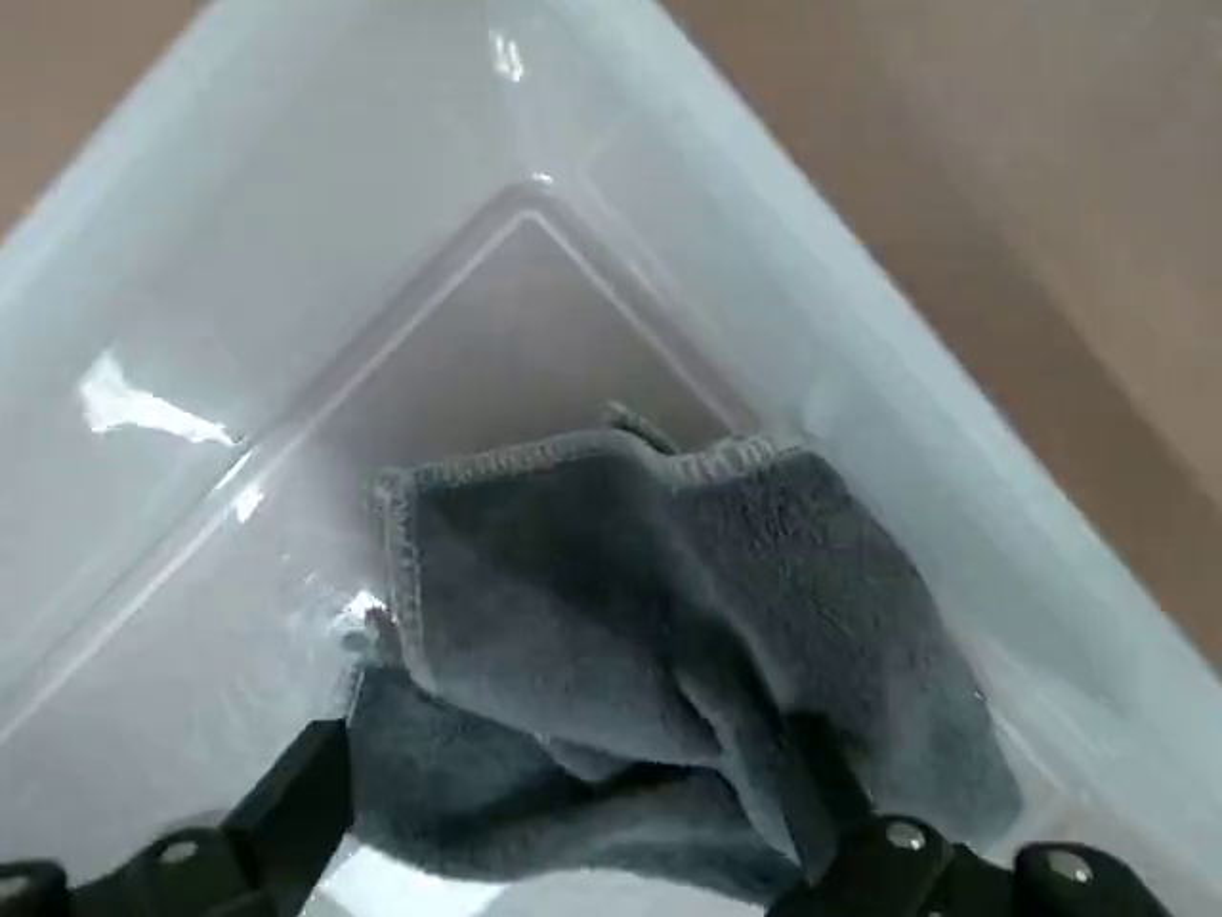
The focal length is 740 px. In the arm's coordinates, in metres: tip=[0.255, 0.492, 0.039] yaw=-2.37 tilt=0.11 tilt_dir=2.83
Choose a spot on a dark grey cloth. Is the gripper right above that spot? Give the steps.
Dark grey cloth: pixel (659, 660)
Going straight down, the gripper lands at: (573, 720)
Error right in the picture: about 0.018 m
Error up in the picture: about 0.014 m
Picture right, in the arm's axes = (cos(yaw), sin(yaw)) = (cos(-2.37), sin(-2.37)) = (-0.717, -0.697)
Picture up, in the arm's axes = (-sin(yaw), cos(yaw)) = (0.697, -0.717)
Move = error right * picture right + error up * picture up = 0.018 * (-0.717, -0.697) + 0.014 * (0.697, -0.717) = (-0.003, -0.023) m
Goal = tip + move = (0.255, 0.492) + (-0.003, -0.023) = (0.252, 0.469) m
Length of the move = sqrt((-0.003)^2 + (-0.023)^2) = 0.023 m
Lined up (within 0.02 m)? 0.023 >= 0.02, so no
